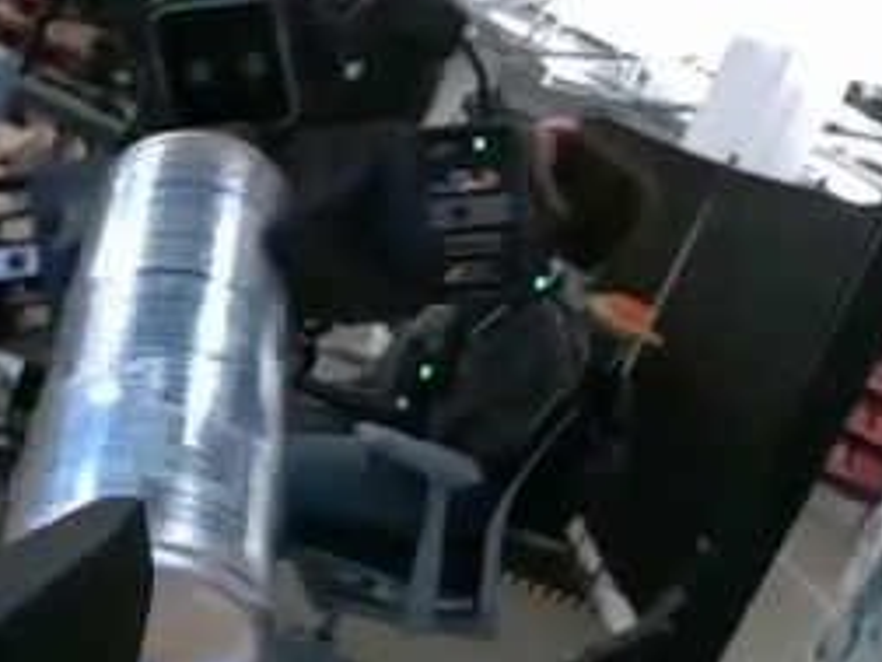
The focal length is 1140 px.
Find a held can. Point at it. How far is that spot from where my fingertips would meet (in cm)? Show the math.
Where the fingertips would meet: pixel (584, 555), depth ~ 11.0 cm
Held can: pixel (166, 383), depth ~ 22.7 cm
Ahead = object depth - fingertip depth = 22.7 - 11.0 = 11.7 cm
Right of the fingertips ~ -7.3 cm
Down from the fingertips ~ -1.4 cm
Total distance = sqrt(ahead**2 + right**2 + down**2) = sqrt(11.7**2 + (-7.3)**2 + (-1.4)**2) = 13.9 cm
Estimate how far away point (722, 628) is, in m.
0.746
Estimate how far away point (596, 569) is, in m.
3.809
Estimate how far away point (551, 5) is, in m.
5.268
